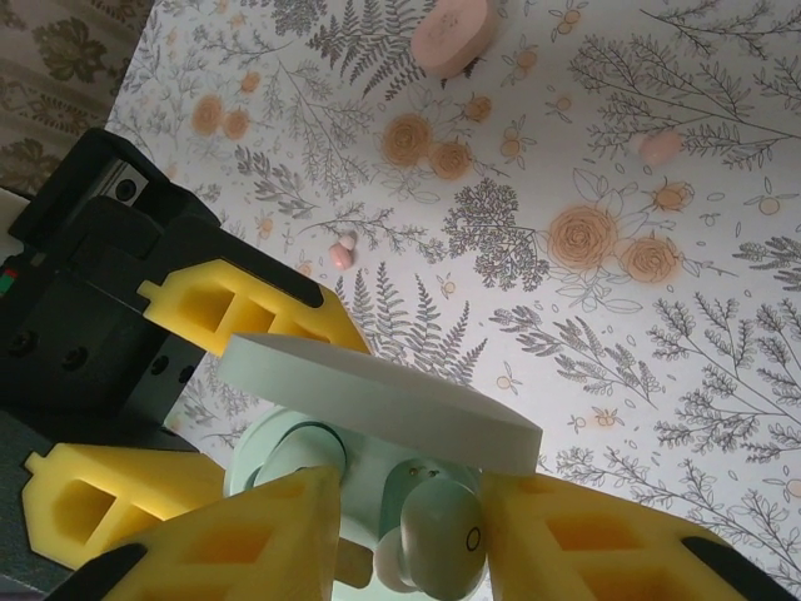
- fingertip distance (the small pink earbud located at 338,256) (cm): 28.7
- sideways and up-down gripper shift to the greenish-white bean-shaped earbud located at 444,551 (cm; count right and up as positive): [+0.6, -0.1]
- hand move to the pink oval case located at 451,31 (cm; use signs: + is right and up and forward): [+3.3, +9.7, +30.1]
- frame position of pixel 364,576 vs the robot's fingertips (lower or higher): lower
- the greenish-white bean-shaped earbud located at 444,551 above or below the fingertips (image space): below
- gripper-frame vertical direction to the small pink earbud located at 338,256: down
